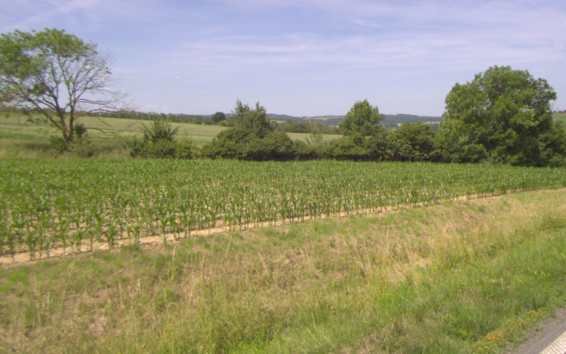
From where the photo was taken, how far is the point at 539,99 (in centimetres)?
4685

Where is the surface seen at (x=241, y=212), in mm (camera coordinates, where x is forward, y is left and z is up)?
(12982, 1313, -1069)

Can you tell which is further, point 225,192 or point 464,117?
point 464,117

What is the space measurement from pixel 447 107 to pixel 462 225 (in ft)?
120

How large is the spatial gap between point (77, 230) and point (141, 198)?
2818 millimetres

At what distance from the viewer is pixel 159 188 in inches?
643

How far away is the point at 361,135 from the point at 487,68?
2156cm

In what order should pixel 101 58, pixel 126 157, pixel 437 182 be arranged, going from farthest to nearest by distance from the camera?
pixel 101 58 > pixel 126 157 > pixel 437 182

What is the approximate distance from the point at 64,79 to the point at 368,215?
104 feet

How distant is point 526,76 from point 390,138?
18256 millimetres

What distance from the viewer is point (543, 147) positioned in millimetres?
43661

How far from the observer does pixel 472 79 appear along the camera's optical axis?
45484mm

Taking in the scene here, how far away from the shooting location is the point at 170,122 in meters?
33.3

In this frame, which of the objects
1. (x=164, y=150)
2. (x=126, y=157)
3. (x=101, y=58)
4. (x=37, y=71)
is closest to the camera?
(x=126, y=157)

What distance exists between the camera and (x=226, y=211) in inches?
468

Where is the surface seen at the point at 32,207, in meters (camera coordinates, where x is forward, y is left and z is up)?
(10.54, 6.31, -0.73)

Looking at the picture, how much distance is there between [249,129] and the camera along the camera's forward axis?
3598cm

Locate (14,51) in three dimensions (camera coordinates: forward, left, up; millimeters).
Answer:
(35052, 22931, 10359)

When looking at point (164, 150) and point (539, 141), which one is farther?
point (539, 141)

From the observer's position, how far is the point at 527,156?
4459 centimetres

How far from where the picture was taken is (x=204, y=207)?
11.8m

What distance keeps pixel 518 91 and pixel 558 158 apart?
30.4 feet

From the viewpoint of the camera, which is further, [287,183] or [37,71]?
[37,71]
